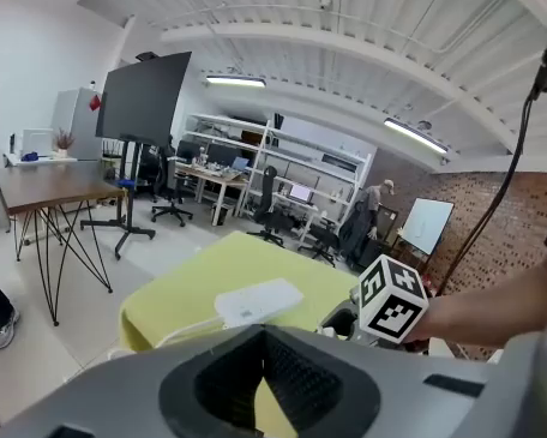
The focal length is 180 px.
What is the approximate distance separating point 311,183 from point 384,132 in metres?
2.123

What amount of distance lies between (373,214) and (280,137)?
2335 millimetres

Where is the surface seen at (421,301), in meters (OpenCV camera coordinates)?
(0.172, 0.089, 0.164)

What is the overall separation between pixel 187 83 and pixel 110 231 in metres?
3.384

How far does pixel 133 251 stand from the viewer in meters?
1.429

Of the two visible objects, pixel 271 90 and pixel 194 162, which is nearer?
pixel 194 162

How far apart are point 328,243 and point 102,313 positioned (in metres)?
2.697

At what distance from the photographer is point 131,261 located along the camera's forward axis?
129.4cm

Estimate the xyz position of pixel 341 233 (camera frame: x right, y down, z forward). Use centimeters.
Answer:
(109.7, 21.9, 285.2)

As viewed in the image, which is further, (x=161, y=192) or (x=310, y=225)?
(x=310, y=225)

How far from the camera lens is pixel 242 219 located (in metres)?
3.510

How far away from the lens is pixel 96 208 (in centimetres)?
188.7

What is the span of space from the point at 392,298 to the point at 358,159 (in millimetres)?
3380

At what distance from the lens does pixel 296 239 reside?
3.349 meters

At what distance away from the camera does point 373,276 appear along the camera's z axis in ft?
0.713

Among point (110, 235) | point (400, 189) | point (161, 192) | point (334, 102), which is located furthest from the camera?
point (400, 189)

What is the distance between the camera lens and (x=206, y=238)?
223.8 centimetres

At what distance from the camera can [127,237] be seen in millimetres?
1591

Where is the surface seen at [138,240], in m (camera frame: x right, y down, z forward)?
(-1.427, 0.199, 1.621)

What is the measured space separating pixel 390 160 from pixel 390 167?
0.266m

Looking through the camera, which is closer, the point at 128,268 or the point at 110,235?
the point at 128,268

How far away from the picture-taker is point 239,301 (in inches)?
13.27

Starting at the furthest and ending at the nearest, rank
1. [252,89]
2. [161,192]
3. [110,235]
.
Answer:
[252,89]
[161,192]
[110,235]
